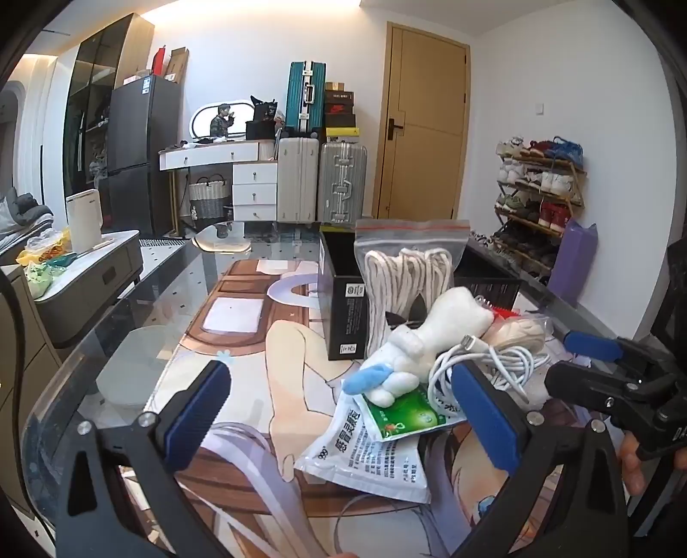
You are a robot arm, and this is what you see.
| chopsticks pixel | Chopsticks not visible. |
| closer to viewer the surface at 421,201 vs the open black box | The open black box. |
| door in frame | Y. |
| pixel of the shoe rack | 537,202 |
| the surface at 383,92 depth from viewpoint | 1.91 m. |
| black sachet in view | N. |
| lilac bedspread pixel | Not in the image. |
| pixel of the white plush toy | 434,339 |
